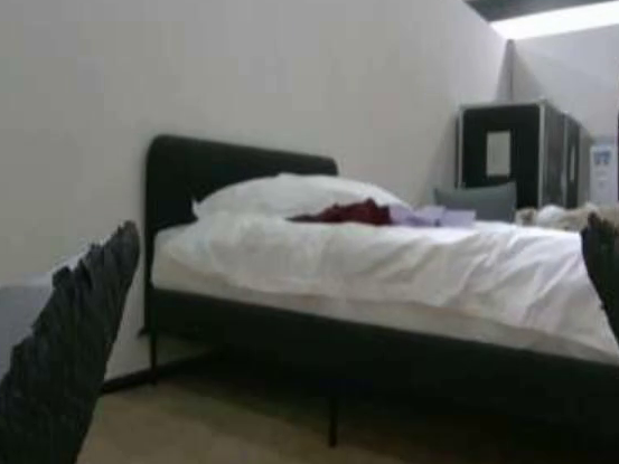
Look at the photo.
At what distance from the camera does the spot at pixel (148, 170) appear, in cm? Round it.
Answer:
About 234 cm
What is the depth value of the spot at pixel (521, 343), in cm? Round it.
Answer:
About 140 cm
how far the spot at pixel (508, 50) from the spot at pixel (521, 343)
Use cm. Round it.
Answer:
About 520 cm
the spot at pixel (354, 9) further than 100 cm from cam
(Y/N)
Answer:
Y
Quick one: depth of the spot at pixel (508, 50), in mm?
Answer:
About 6020 mm
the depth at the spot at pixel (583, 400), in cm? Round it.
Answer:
About 133 cm
